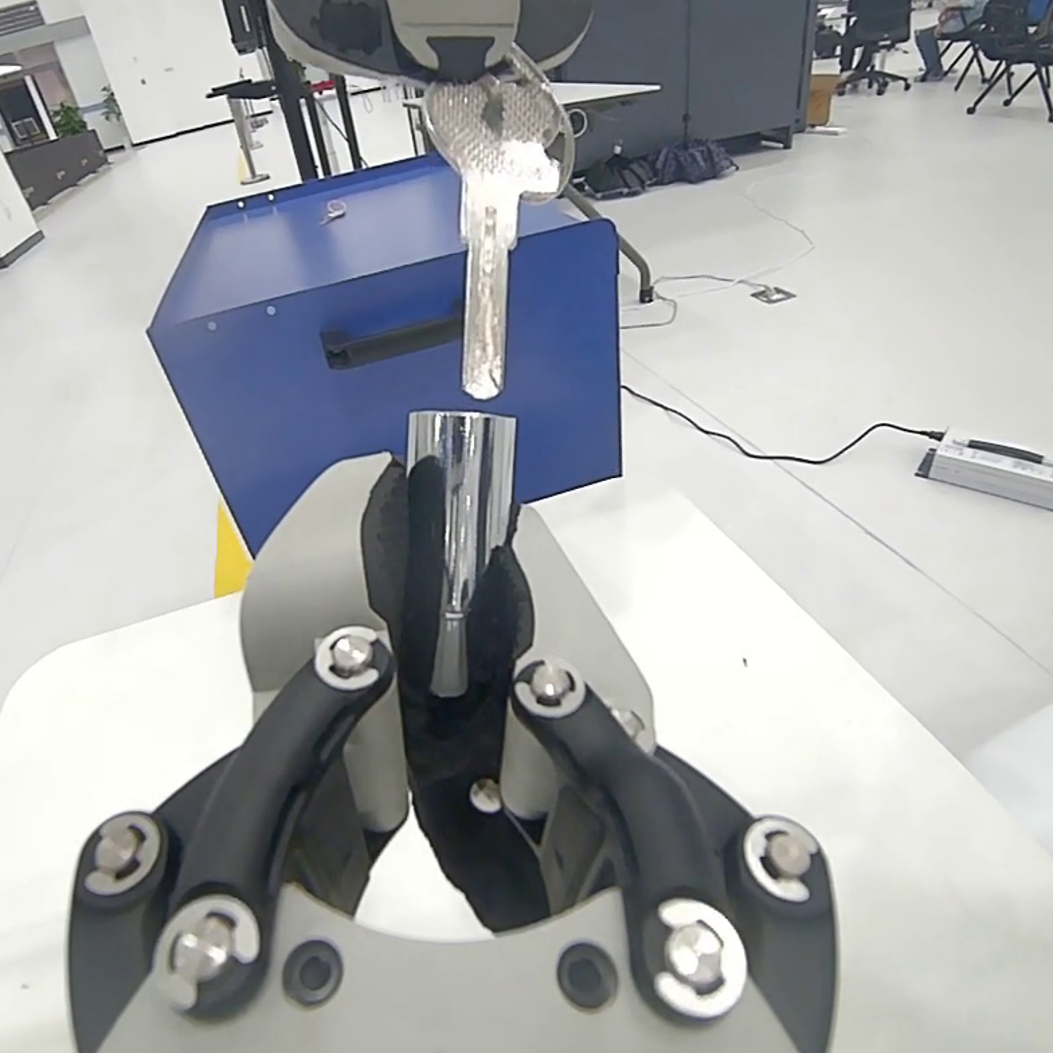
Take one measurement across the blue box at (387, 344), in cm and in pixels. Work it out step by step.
Real size ≈ 39.9 cm
Opposite edges: (173, 384), (617, 303)
Size in pixels = √((617 − 173)² + (384 − 303)²) = 451 px
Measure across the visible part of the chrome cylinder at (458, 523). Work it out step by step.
Real size ≈ 5.2 cm
Opposite edges: (454, 696), (462, 413)
Size in pixels = √((462 − 454)² + (696 − 413)²) = 283 px
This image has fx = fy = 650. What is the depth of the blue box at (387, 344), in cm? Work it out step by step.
Distance = focal length × real size / size in pixels = 650 × 39.9 / 451 = 57.5 cm
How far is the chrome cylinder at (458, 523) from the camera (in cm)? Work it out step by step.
Distance = focal length × real size / size in pixels = 650 × 5.2 / 283 = 11.9 cm
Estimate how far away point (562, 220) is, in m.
0.567
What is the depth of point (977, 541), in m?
1.273
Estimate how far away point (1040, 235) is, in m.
2.453
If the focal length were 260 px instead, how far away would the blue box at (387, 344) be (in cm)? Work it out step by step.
Distance = focal length × real size / size in pixels = 260 × 39.9 / 451 = 23.0 cm
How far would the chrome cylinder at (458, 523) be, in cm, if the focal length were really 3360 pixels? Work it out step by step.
Distance = focal length × real size / size in pixels = 3360 × 5.2 / 283 = 61.7 cm
